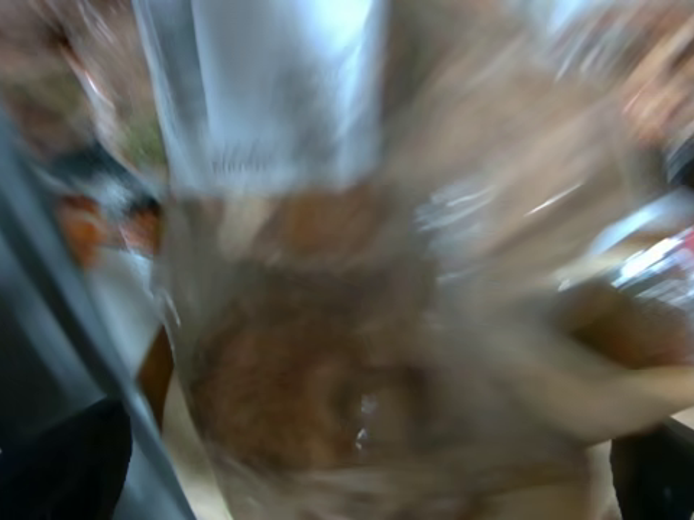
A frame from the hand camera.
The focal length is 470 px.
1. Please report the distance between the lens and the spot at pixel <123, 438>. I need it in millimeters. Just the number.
96
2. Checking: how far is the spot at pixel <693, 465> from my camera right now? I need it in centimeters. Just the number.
6.5
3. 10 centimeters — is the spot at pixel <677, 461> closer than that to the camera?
yes
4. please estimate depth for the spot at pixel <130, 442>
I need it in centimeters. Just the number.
10.0
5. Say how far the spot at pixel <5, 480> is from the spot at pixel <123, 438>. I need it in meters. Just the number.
0.030
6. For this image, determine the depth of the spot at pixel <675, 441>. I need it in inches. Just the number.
2.7
